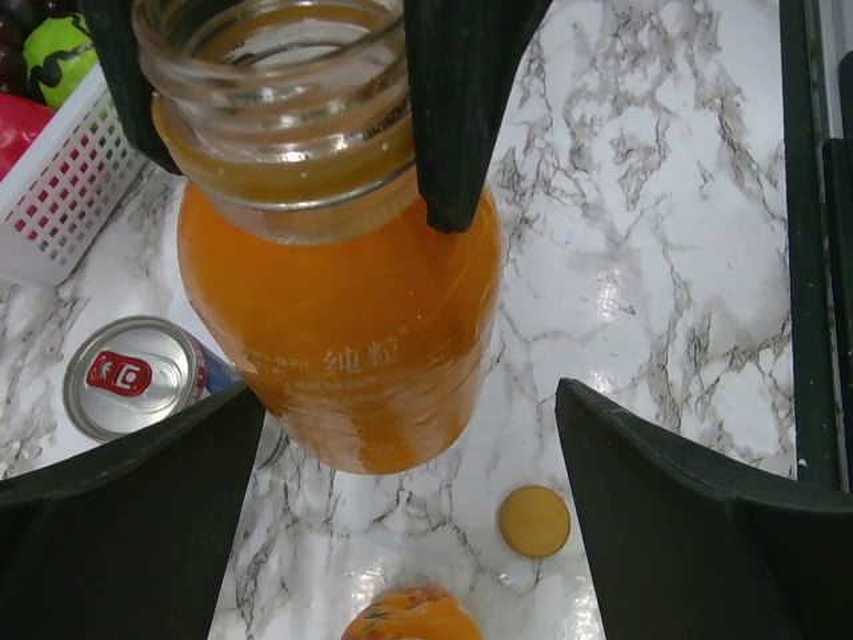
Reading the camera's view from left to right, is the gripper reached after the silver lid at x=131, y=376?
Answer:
yes
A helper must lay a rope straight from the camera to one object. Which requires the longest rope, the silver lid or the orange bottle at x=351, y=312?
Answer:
the silver lid
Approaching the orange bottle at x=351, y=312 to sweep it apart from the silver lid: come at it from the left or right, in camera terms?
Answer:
left
